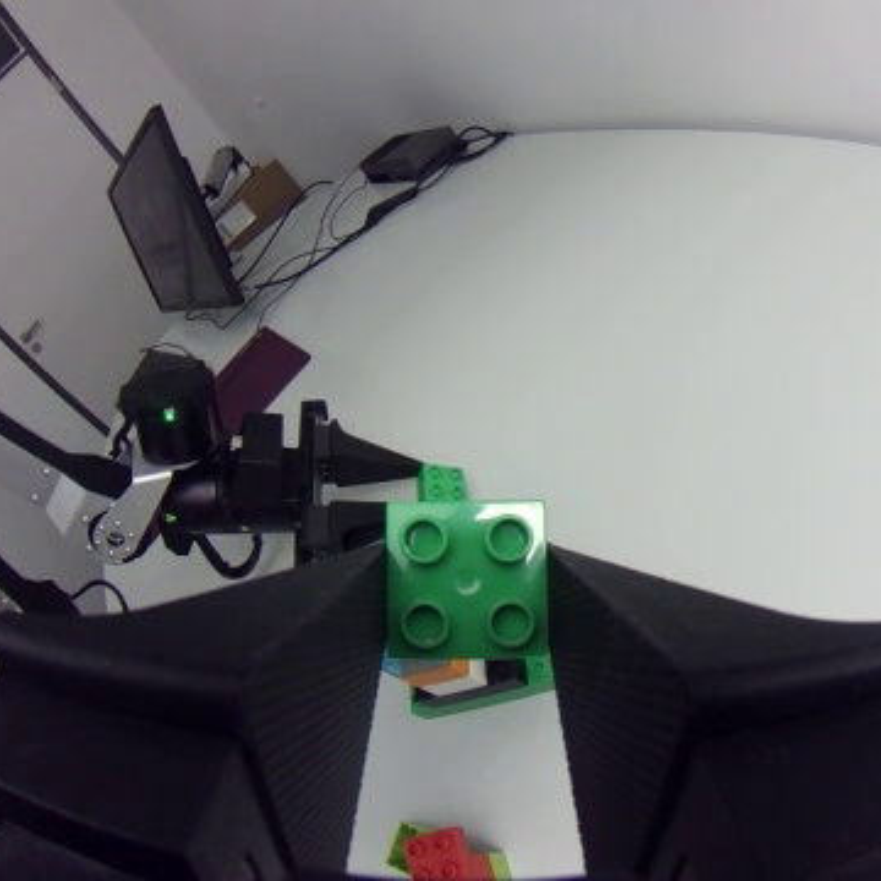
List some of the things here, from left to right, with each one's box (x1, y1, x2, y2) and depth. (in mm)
black computer monitor: [108, 105, 242, 311], 878 mm
dark red notebook: [215, 328, 311, 433], 785 mm
cardboard box: [218, 162, 301, 252], 2082 mm
red toy brick: [404, 827, 489, 881], 208 mm

